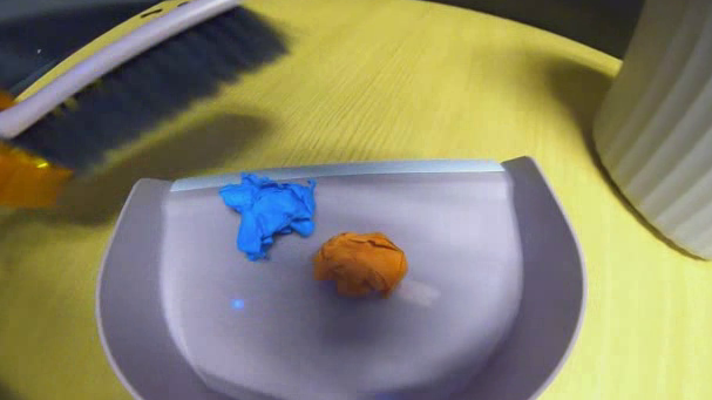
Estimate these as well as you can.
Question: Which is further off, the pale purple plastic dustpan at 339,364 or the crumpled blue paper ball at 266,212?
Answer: the crumpled blue paper ball

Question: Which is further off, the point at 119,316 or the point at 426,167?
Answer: the point at 426,167

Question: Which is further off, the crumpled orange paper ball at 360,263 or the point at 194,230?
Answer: the point at 194,230

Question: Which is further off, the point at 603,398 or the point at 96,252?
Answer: the point at 96,252

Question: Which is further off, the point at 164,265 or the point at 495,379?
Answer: the point at 164,265

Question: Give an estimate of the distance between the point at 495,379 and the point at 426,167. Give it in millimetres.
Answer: approx. 109 mm

